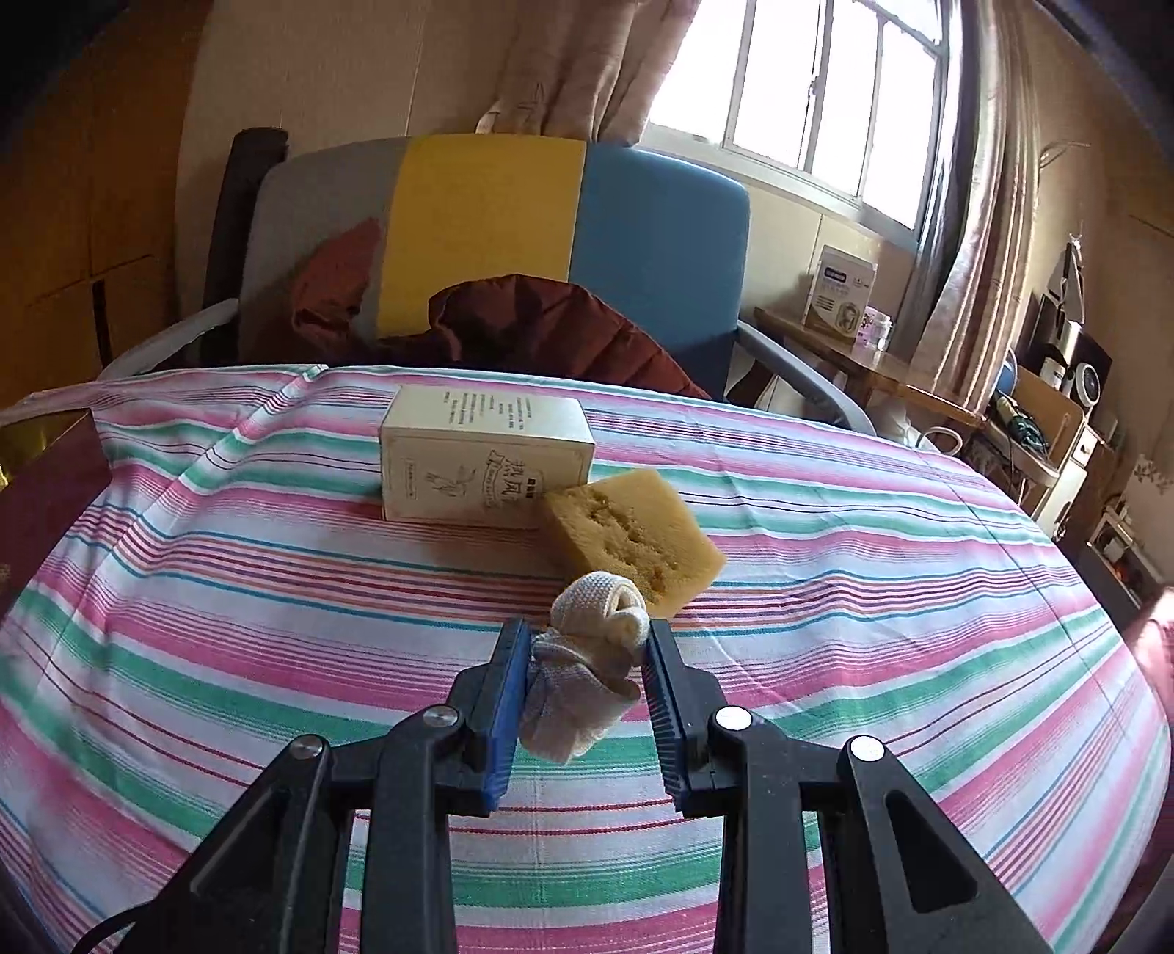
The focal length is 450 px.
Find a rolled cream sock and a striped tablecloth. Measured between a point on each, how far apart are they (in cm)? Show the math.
Rolled cream sock: pixel (587, 660), depth ≈ 10.8 cm
Striped tablecloth: pixel (219, 630), depth ≈ 13.1 cm
Offset in the image plane ≈ 14.4 cm
Depth offset = 13.1 - 10.8 = 2.3 cm
Distance = sqrt(offset in the image plane^2 + depth offset^2) = sqrt(14.4^2 + 2.3^2) = 14.6 cm
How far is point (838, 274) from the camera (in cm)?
89.4
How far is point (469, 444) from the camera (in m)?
0.189
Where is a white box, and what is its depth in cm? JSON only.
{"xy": [839, 292], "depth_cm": 91.5}
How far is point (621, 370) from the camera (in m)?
0.518
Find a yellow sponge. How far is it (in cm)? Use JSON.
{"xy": [637, 540], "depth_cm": 18.4}
